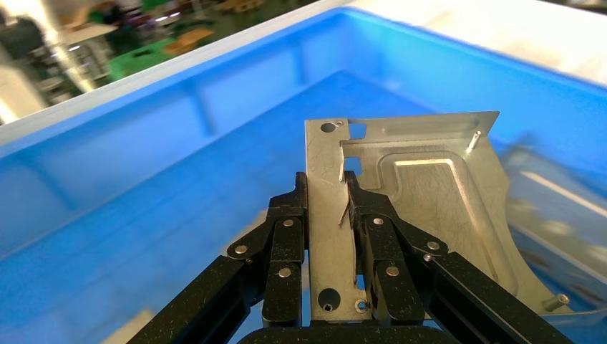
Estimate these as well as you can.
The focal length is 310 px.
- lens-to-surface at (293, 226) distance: 118 millimetres
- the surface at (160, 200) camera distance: 290 millimetres
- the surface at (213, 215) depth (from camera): 274 millimetres
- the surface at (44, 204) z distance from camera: 255 millimetres
